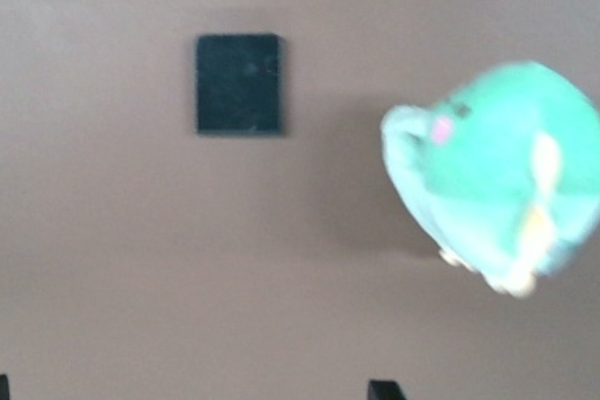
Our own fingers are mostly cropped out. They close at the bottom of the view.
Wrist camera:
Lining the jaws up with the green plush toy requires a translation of 6.1 inches to the right and 1.7 inches up.
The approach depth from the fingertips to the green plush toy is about 6.5 inches.
